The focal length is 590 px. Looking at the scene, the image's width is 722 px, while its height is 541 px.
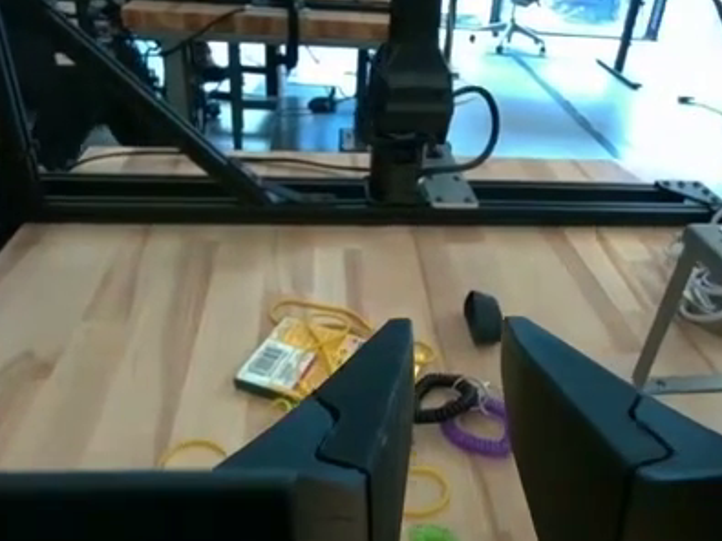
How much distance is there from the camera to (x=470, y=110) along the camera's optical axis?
3.26m

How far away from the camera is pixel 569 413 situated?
0.243 ft

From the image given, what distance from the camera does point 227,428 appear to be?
0.39 meters

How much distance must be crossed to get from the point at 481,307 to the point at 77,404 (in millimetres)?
290

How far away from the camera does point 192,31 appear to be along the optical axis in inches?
56.51

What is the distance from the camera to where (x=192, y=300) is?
49.6 cm

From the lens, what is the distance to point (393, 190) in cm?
60.0

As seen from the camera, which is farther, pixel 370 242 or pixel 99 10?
pixel 99 10

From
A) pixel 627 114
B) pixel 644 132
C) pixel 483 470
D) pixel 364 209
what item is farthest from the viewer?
pixel 627 114

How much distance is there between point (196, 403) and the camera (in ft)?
1.33

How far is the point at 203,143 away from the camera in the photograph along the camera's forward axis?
0.57 meters

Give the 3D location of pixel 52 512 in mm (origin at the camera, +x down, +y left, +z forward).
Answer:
(14, 17, 35)

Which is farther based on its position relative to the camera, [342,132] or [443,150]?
[342,132]

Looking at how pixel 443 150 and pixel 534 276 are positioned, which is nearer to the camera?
pixel 534 276

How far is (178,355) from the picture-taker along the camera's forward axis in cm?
44.2

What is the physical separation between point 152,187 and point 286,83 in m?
2.53

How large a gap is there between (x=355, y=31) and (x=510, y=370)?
147.8 centimetres

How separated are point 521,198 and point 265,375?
375mm

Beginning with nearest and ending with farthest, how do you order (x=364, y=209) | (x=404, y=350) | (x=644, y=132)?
(x=404, y=350), (x=364, y=209), (x=644, y=132)

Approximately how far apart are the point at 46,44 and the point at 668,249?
0.63m

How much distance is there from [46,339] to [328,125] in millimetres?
2281

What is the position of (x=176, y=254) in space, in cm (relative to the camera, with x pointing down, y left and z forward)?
(-1.5, 16.5, 55.2)

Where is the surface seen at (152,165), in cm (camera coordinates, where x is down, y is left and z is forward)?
(-11.8, 23.1, 68.3)
